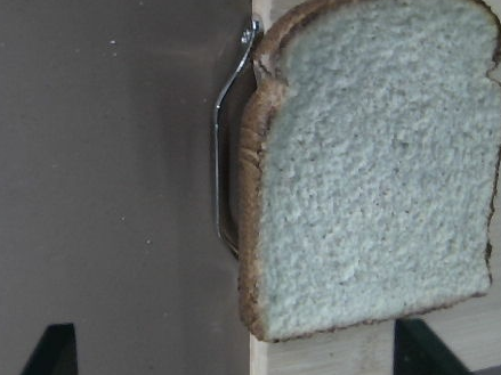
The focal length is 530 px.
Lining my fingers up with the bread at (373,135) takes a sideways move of 5.5 cm to the right.
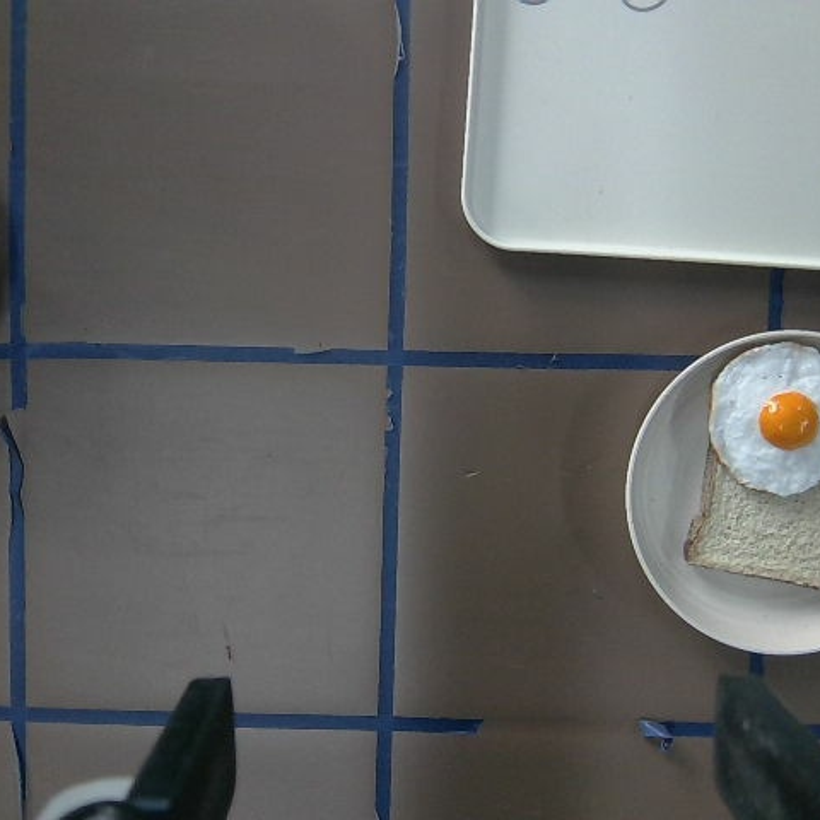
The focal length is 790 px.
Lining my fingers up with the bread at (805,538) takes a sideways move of 23.7 cm to the right.
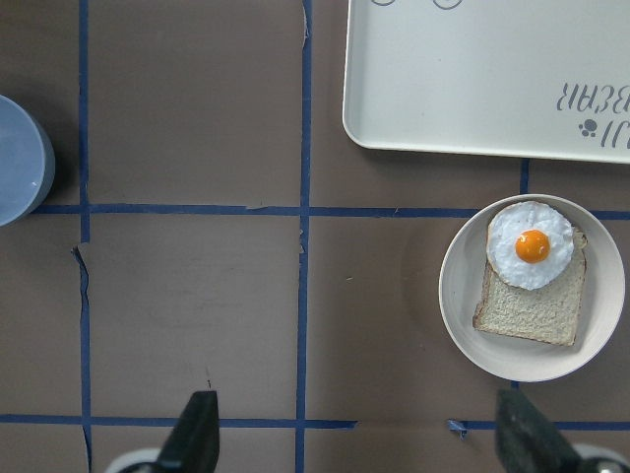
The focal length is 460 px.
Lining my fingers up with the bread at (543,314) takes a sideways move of 23.2 cm to the right.
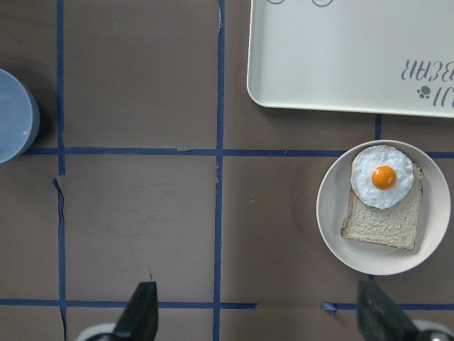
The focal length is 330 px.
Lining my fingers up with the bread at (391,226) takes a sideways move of 23.2 cm to the right.
